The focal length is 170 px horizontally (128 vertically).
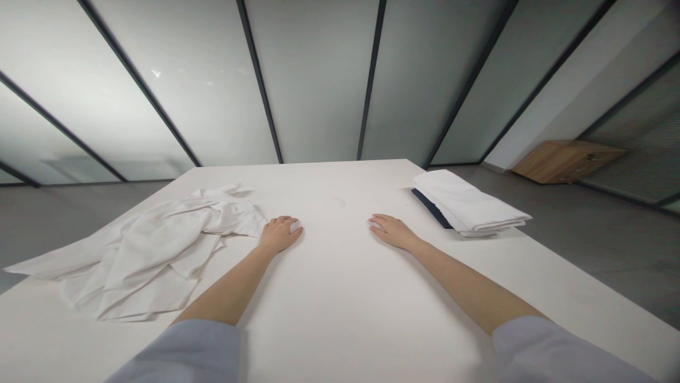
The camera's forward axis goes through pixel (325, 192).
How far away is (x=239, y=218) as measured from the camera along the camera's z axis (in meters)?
0.48

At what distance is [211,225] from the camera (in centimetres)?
43.9

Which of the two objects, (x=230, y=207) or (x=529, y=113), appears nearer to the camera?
(x=230, y=207)

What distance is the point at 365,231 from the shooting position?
1.535ft

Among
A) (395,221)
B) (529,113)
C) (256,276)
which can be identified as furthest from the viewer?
(529,113)

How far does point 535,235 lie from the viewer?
2.63 metres

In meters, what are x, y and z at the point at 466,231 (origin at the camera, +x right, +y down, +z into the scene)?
(0.371, 0.138, 0.435)

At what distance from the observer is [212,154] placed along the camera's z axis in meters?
1.82

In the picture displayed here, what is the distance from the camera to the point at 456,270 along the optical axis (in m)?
0.31

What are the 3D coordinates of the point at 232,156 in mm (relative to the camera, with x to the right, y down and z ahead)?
(-1064, -538, 1886)

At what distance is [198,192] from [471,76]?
2491 millimetres

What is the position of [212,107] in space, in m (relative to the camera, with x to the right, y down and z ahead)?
(-1.055, -1.051, 1.538)

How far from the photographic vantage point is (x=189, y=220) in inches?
17.63

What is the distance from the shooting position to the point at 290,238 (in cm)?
42.6

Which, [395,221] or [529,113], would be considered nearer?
[395,221]

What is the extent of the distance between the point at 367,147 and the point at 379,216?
5.850 feet

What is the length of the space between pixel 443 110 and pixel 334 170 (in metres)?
1.79

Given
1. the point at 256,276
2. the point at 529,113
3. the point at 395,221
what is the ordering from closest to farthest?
the point at 256,276, the point at 395,221, the point at 529,113

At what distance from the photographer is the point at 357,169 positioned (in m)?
0.83

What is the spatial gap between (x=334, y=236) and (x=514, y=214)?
1.496 ft

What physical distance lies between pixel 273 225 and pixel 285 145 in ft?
5.74

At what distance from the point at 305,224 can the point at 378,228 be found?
212mm
